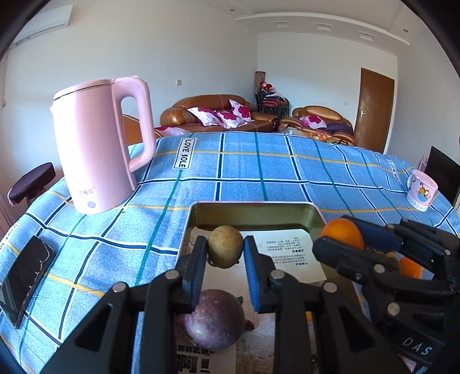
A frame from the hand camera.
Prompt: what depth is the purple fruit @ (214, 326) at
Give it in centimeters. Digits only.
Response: 9.0

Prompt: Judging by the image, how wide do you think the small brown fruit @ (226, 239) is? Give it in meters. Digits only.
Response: 0.022

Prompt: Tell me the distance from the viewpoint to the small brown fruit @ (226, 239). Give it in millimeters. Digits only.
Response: 111

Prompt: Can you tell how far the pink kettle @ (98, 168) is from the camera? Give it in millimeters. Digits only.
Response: 224

